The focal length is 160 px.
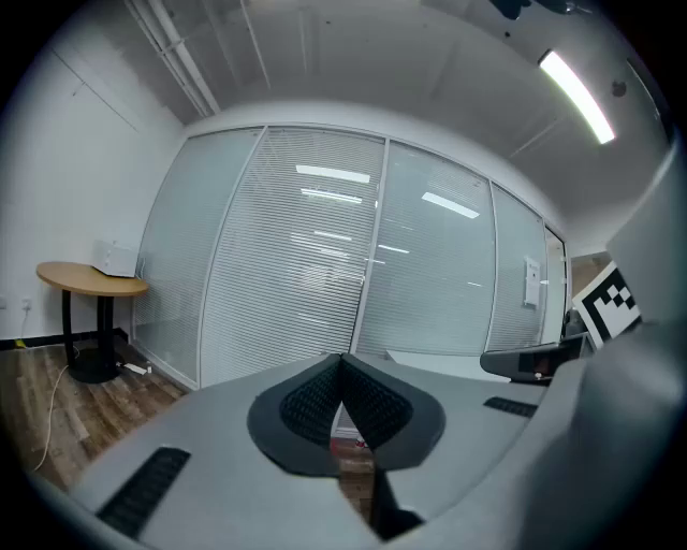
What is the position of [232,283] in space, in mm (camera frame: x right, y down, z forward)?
(-693, 58, 897)

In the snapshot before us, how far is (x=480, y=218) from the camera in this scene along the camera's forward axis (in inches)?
42.26

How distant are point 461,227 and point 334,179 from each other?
100.0 cm

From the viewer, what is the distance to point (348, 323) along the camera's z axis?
930 millimetres

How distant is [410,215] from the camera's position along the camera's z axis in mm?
1030

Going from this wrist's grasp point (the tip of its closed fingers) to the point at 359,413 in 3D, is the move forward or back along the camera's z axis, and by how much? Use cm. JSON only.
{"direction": "back", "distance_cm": 3.0}

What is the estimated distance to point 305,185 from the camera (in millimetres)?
1013

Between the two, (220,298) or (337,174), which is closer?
(220,298)

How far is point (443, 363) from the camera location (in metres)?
0.772

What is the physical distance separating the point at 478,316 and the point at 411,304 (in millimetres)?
587

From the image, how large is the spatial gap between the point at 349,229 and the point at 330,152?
66.4 cm

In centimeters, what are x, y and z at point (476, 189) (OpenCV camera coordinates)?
(118.1, -75.2, 110.9)

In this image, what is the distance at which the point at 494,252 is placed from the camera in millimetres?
1049

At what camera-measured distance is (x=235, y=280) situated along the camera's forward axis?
90.1 centimetres

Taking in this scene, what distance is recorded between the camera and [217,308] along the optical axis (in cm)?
86.7

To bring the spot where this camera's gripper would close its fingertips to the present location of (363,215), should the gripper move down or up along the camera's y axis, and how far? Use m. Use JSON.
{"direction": "up", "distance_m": 0.434}

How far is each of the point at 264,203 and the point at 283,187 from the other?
0.568 feet

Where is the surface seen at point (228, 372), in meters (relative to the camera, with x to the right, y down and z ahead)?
(-0.742, 0.635, 0.819)

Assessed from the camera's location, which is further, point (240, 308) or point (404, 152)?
point (404, 152)

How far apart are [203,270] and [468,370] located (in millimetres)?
1713

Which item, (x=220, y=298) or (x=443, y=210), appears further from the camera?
(x=443, y=210)

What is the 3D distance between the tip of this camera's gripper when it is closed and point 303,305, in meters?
0.856

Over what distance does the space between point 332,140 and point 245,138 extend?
2.545ft

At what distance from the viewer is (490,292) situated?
39.67 inches

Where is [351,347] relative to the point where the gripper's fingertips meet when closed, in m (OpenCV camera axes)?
(0.040, 0.381, 0.793)
